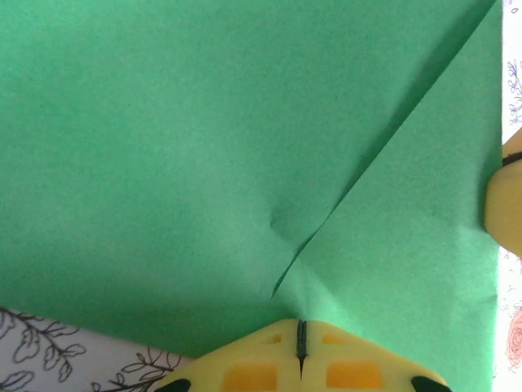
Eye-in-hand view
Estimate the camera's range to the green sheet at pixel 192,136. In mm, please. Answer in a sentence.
The green sheet at pixel 192,136 lies at roughly 73mm from the camera.

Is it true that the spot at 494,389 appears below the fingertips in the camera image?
Yes.

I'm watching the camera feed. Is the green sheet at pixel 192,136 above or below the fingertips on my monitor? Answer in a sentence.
In the picture, the green sheet at pixel 192,136 is above the fingertips.

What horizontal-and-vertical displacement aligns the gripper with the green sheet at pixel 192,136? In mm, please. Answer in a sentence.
To point right at the green sheet at pixel 192,136, I need to shift 23mm left and 54mm up.

